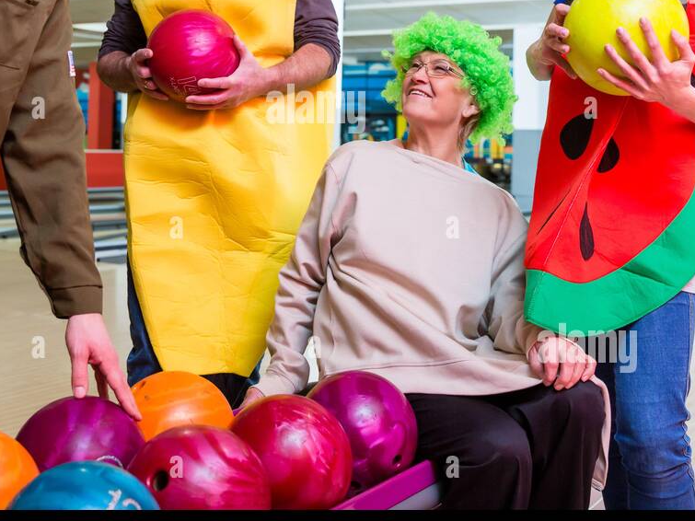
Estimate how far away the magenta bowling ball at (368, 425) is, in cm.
160.9
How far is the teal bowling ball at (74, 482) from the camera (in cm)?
110.3
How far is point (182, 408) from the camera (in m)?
1.599
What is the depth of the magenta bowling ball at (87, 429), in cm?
140.8
